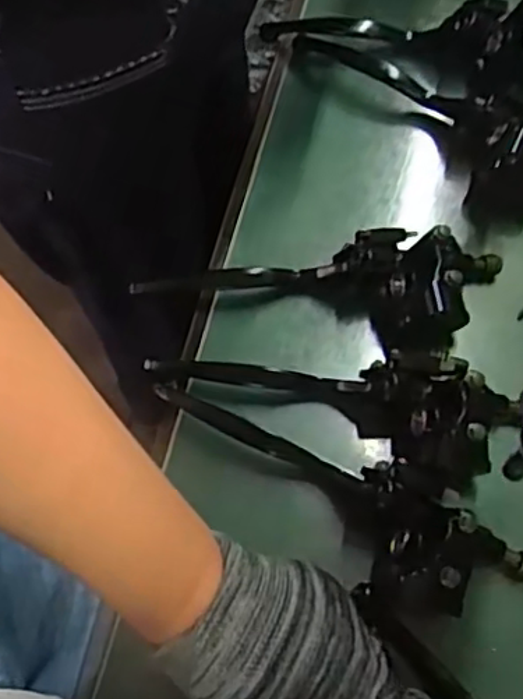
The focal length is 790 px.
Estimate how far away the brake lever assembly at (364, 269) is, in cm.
53.1
